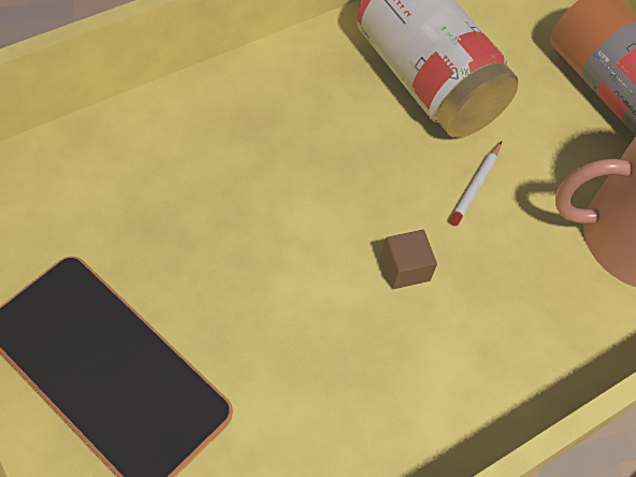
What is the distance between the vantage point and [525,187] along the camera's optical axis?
60.6 cm

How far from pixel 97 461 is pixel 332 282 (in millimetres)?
188

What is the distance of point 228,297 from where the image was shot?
54.7cm

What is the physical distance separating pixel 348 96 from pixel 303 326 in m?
0.198

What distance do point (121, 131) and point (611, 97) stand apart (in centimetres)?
36.9

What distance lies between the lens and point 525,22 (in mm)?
689

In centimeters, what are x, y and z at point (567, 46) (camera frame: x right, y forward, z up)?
(19.5, 63.7, 15.0)

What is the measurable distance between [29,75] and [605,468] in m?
0.458

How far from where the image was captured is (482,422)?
51.5 cm

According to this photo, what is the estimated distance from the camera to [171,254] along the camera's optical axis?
560mm

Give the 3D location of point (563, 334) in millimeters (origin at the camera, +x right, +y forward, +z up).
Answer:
(166, 549, -65)

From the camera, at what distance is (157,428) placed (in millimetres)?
493

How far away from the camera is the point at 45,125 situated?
1.985 ft

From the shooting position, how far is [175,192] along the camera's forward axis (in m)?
0.584

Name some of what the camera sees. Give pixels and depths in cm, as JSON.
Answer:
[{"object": "jar", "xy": [438, 55], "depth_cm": 58.0}, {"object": "pen", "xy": [475, 186], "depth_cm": 59.4}, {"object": "cube", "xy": [408, 259], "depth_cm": 53.8}]
